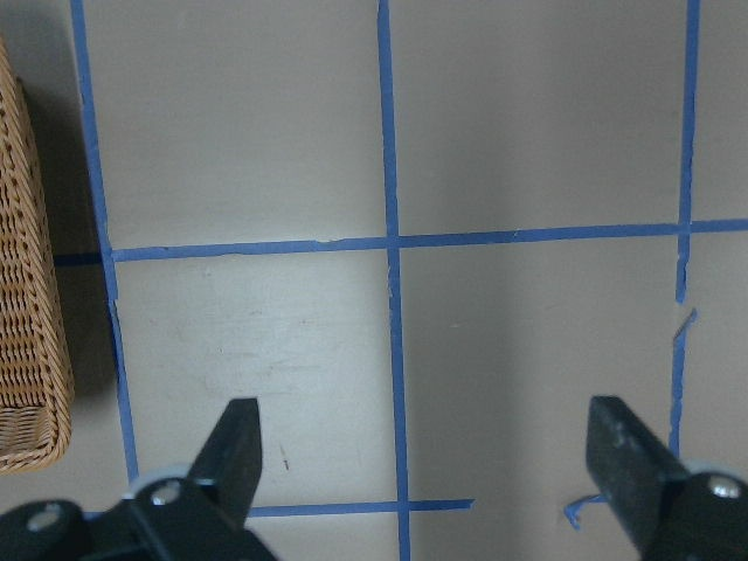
The z-distance from the camera to the yellow basket at x=25, y=426 is 44 cm.
The side-to-side move that centers the gripper on the yellow basket at x=25, y=426 is 30 cm to the left.
In the wrist camera image, the vertical offset of the yellow basket at x=25, y=426 from the gripper's pointing line is 13 cm down.
